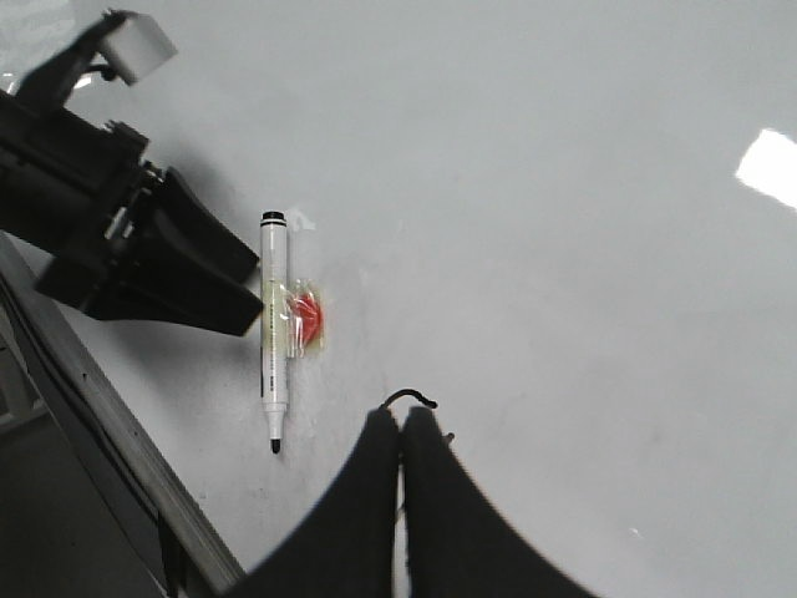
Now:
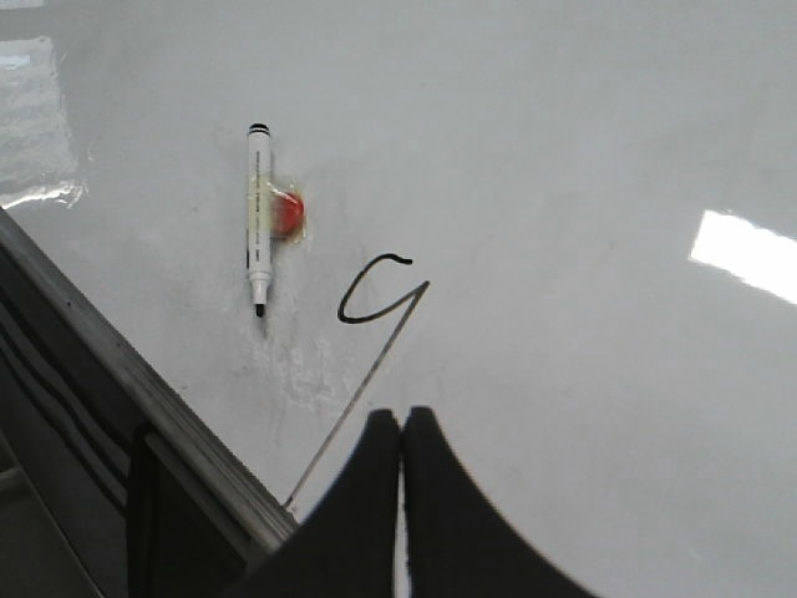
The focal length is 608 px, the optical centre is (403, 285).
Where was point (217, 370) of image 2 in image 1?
[234, 486]
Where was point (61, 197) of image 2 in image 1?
hidden
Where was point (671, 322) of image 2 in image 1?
[713, 544]
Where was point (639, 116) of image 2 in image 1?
[707, 276]
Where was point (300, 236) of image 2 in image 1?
[318, 346]
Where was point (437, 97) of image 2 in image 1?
[474, 201]
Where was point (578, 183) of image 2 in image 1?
[627, 349]
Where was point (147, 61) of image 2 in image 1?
[152, 85]
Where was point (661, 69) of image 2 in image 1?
[742, 216]
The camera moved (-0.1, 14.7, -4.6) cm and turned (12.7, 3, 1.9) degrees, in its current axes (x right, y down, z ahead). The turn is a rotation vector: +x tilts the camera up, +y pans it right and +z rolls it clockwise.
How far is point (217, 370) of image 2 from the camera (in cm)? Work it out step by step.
Same point in image 1: (234, 486)
Lens distortion: small
Corrected for the turn = (234, 486) rotated by (-12.7, -3, -1.9) degrees = (188, 663)
Disparity in y = 663 − 370 = 293 px
Pixels from centre = 663 − 285 = 378 px
Depth = (focal length × move down − pixels from centre × move ahead) ÷ disparity = (608 × 14.7 − 378 × (-4.6)) ÷ 293 = (8937.6 − (-1738.8)) ÷ 293 = 10676.4 ÷ 293 = 36.4 cm
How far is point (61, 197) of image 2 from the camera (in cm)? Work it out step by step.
Same point in image 1: hidden, so can't triangulate
Estimated depth ≈ 48.2 cm
